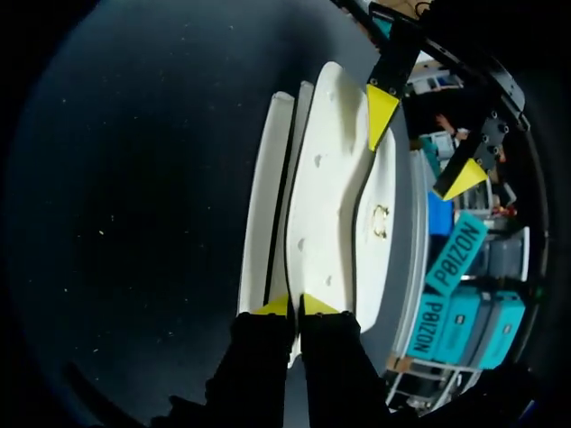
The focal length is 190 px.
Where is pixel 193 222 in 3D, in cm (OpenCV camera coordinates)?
(-5.3, 0.4, 10.0)

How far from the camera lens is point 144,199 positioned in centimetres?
8.2

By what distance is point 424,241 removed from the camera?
25.51 inches

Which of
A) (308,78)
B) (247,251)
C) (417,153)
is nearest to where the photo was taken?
(247,251)

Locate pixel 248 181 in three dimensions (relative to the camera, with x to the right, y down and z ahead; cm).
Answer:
(-2.5, -2.2, 12.5)

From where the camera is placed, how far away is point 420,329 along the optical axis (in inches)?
23.76

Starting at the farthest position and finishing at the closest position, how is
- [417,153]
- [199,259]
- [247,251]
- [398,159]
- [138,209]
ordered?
1. [417,153]
2. [398,159]
3. [247,251]
4. [199,259]
5. [138,209]

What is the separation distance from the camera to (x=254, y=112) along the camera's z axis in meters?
0.128

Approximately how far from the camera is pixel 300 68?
6.35 inches

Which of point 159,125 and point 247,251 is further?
point 247,251

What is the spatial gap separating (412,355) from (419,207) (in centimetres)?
73.7

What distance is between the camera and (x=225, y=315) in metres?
0.108

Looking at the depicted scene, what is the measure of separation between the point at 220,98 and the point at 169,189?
0.232 ft

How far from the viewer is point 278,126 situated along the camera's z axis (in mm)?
140

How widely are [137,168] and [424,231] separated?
0.884m

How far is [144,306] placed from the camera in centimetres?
7.6

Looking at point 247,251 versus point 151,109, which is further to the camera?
point 247,251

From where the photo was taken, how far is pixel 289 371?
5.46 inches

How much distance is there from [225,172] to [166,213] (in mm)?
44

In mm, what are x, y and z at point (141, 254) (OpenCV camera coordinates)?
(-77, 20, 79)

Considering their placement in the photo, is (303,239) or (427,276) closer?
(303,239)

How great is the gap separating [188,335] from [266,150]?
5.42 inches
